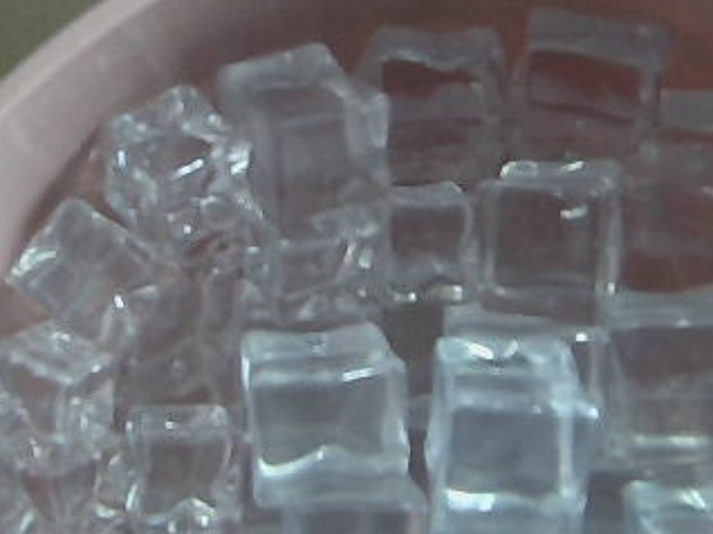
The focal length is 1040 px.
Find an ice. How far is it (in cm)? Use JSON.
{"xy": [440, 77], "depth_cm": 17.9}
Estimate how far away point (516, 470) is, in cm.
16.5
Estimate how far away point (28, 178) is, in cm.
15.7
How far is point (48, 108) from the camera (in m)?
0.140
